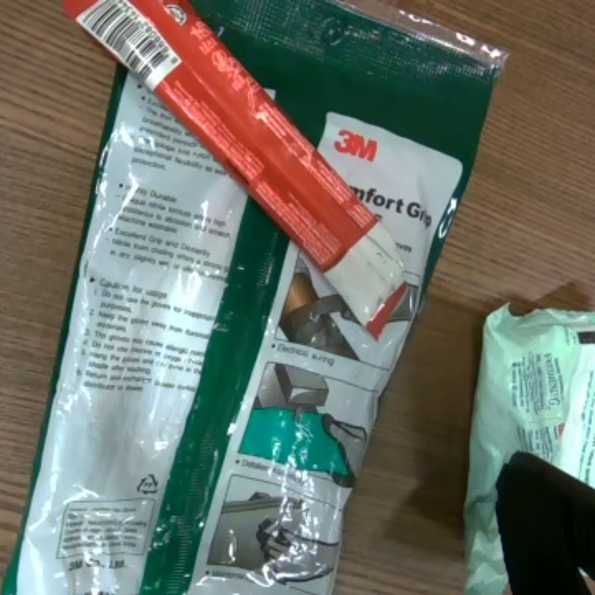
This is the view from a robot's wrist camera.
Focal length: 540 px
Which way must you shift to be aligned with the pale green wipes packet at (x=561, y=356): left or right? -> Right
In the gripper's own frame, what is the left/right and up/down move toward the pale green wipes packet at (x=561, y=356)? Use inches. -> Right by 5.2 in, down by 1.5 in
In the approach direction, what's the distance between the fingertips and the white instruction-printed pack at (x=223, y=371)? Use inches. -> Roughly 3.8 in
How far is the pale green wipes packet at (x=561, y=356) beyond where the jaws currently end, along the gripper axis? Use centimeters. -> Roughly 10.5 cm
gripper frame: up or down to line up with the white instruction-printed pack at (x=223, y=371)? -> Down
